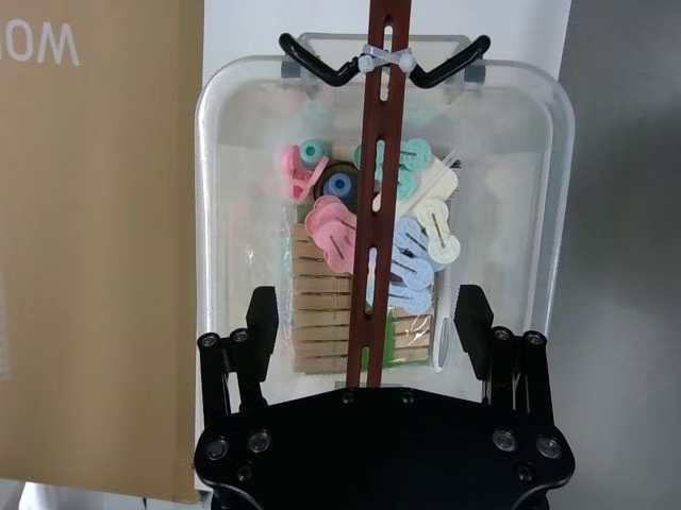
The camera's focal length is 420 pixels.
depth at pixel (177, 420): 18.5 inches
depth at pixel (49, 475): 19.5 inches
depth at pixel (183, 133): 16.1 inches
